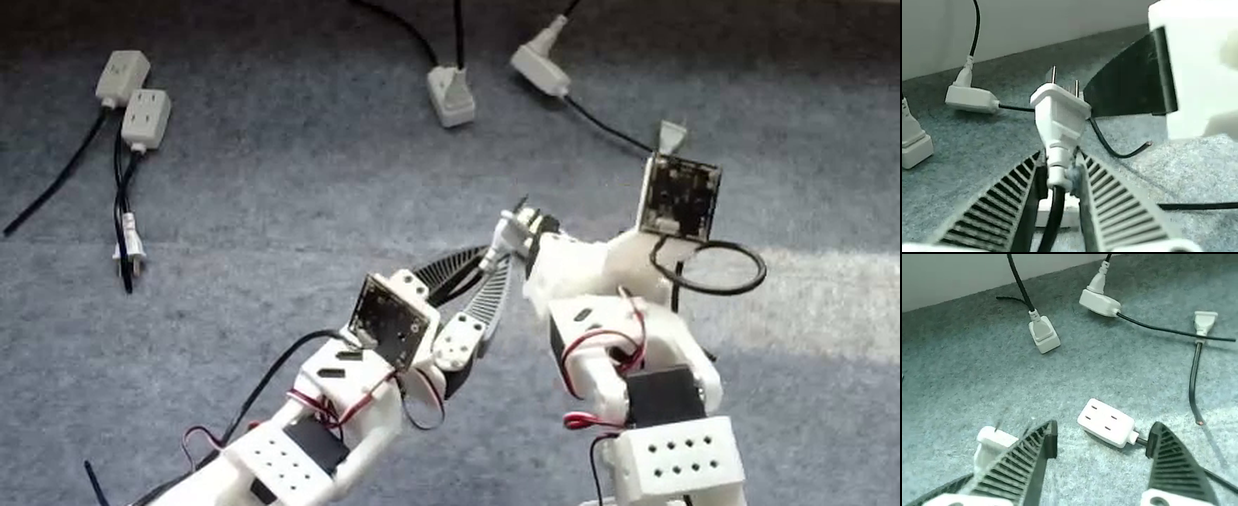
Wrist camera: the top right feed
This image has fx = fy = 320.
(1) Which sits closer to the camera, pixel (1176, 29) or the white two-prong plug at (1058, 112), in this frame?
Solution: It's pixel (1176, 29).
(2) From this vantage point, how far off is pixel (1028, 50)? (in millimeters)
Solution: Somewhere near 504 mm.
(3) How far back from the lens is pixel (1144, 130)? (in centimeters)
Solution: 34.2 cm from the camera.
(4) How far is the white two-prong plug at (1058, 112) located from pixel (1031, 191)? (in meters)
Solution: That's roughly 0.036 m.
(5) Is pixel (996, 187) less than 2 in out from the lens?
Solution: No.
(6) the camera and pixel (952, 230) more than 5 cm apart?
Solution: Yes.
